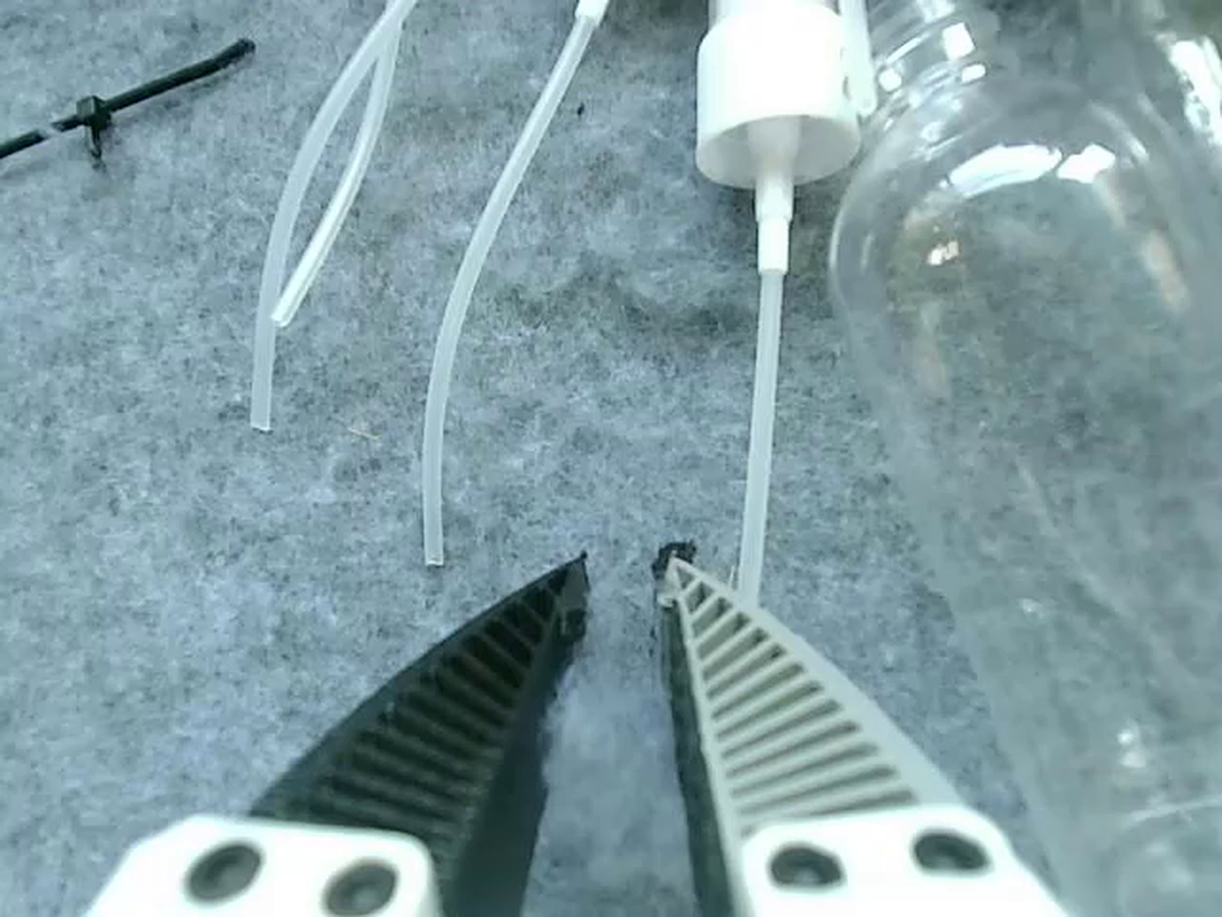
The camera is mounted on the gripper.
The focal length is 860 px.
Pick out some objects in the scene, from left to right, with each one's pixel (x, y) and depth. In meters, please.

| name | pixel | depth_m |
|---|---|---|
| black cable tie | [94, 113] | 0.160 |
| white spray pump | [785, 86] | 0.114 |
| clear plastic bottle | [1167, 52] | 0.123 |
| clear plastic bottle | [1209, 505] | 0.119 |

